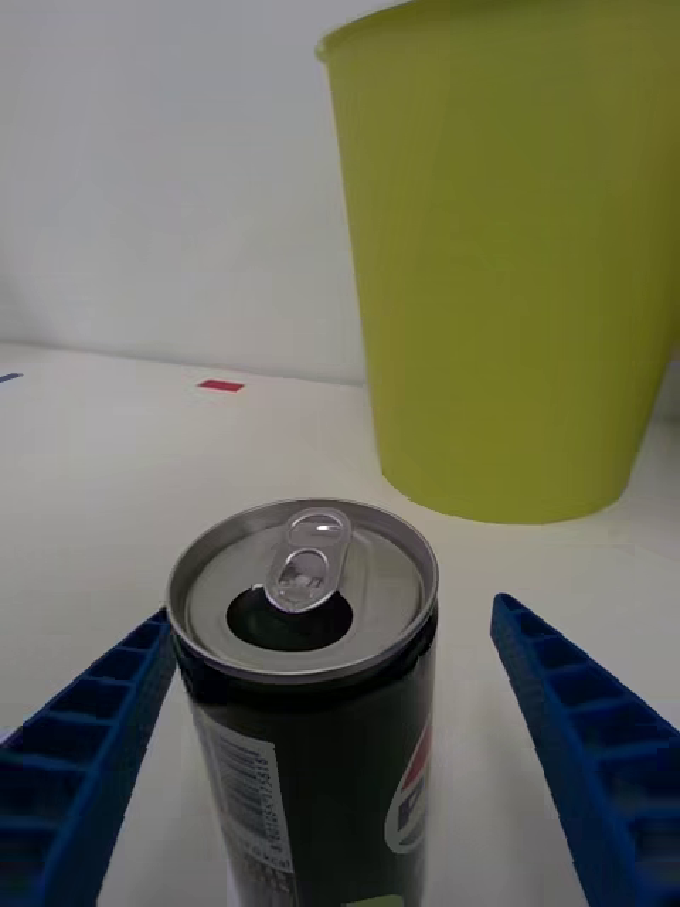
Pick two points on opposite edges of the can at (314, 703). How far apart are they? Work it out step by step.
Real size: about 4.6 cm
Edges: (191, 703), (431, 703)
Size in the image = 431 - 191 = 240 px
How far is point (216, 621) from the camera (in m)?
0.102
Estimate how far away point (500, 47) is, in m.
0.190
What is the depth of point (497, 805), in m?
0.168
